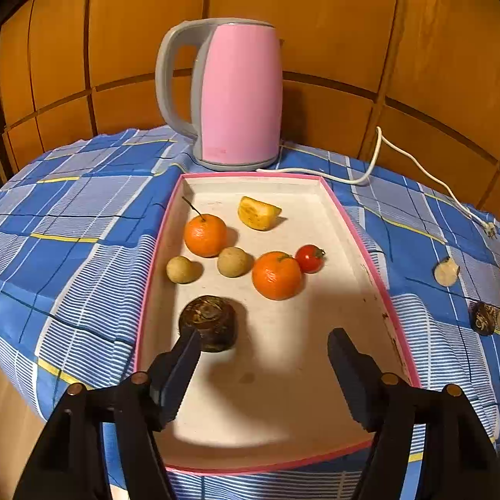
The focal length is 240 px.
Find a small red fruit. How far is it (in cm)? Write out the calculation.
Location: (309, 255)
Endpoints: (310, 244), (310, 272)
Size in pixels = 272 - 244 = 28 px
True size ≈ 2.5 cm
Depth = focal length × true size / size in pixels = 240 × 2.5 / 28 = 21.4 cm
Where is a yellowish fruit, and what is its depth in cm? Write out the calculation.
Location: (260, 215)
Endpoints: (253, 228), (262, 202)
Size in pixels = √((262 - 253)² + (228 - 202)²) = 28 px
True size ≈ 2.9 cm
Depth = focal length × true size / size in pixels = 240 × 2.9 / 28 = 24.9 cm
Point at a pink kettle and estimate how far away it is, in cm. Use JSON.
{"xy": [236, 85], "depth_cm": 24.1}
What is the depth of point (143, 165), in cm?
34.6
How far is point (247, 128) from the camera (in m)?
0.29
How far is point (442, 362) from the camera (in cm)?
15.1
